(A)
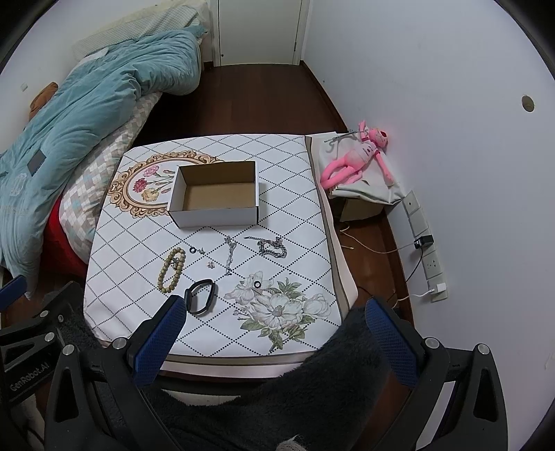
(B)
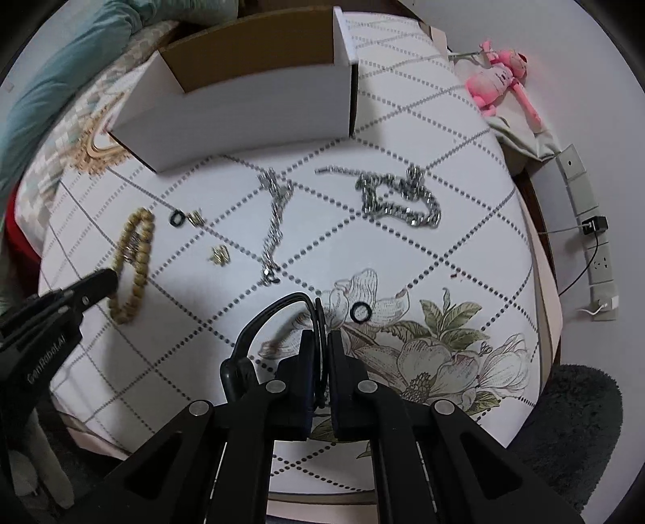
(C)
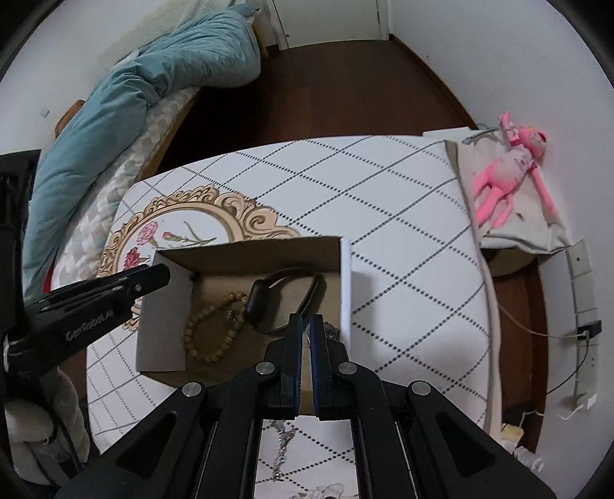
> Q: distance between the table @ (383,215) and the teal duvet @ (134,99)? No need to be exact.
622mm
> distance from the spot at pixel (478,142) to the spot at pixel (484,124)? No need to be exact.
307mm
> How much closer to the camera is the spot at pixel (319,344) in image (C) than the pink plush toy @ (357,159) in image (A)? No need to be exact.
766mm
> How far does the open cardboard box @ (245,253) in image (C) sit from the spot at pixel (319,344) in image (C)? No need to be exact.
122mm
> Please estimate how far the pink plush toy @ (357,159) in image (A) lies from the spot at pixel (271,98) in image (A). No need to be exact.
1006mm
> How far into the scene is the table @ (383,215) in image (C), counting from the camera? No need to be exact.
235mm
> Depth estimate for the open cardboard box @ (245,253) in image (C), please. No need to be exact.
193mm
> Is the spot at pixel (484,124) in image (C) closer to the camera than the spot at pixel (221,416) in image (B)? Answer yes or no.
no
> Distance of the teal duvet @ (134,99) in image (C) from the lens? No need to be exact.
361mm
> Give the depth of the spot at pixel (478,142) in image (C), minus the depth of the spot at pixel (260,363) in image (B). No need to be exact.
345mm
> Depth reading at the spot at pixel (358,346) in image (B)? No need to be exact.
146mm
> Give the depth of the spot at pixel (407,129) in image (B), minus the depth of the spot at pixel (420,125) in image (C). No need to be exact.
-667mm
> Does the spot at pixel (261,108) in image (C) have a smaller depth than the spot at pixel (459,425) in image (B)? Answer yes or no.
no
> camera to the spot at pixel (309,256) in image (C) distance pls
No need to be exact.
192mm
